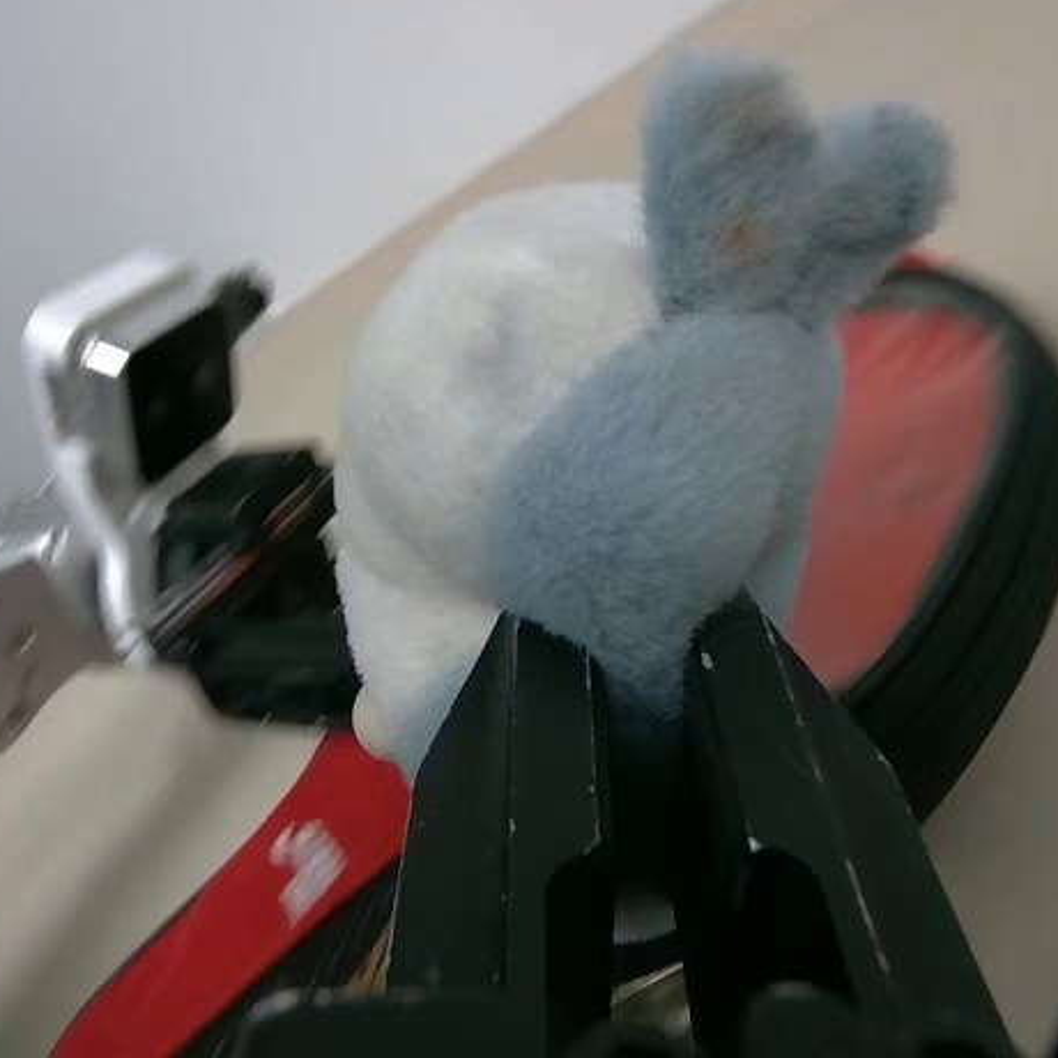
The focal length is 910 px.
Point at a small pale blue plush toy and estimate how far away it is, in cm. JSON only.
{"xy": [592, 415], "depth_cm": 7.8}
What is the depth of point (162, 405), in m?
0.218
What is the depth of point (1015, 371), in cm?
20.0
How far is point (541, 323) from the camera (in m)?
0.085
